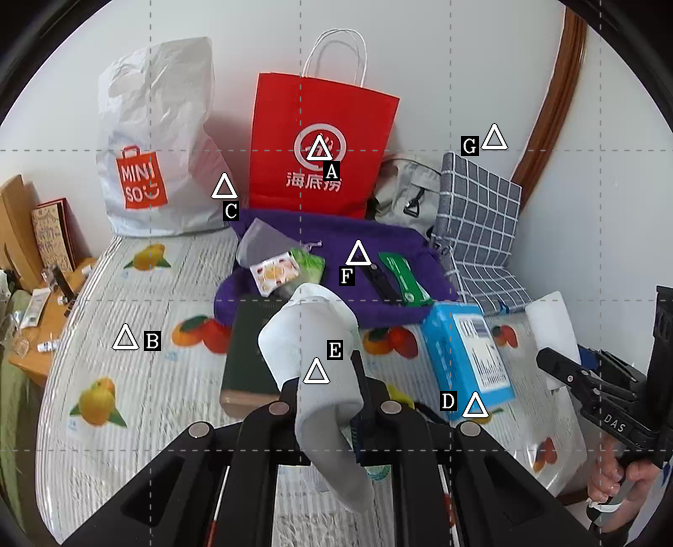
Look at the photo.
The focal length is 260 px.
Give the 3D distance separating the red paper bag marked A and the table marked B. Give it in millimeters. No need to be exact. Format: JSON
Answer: {"estimate_mm": 400}
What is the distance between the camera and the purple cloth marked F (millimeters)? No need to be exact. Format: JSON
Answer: {"estimate_mm": 451}
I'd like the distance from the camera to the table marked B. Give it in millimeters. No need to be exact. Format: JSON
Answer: {"estimate_mm": 249}
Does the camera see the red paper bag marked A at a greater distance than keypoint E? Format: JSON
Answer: {"estimate": true}
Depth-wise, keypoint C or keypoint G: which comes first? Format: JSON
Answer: {"estimate": "keypoint C"}
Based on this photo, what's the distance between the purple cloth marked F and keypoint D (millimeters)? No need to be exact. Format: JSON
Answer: {"estimate_mm": 311}
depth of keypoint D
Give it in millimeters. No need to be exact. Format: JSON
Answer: {"estimate_mm": 239}
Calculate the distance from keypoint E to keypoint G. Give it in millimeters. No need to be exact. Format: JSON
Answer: {"estimate_mm": 738}
